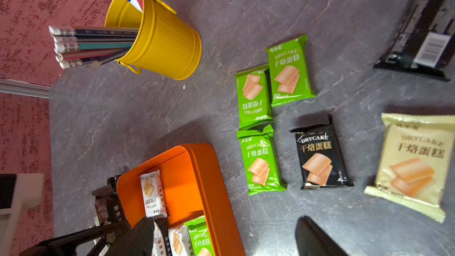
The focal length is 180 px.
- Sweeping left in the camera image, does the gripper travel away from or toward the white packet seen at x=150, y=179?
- toward
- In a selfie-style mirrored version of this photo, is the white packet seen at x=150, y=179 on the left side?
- no
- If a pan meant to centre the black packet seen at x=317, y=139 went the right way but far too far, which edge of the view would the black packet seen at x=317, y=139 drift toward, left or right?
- left
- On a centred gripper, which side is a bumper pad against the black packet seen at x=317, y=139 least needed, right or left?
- left
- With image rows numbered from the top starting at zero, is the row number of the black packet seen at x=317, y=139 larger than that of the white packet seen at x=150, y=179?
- no
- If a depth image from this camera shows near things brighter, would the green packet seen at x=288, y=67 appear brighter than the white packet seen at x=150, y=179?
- yes
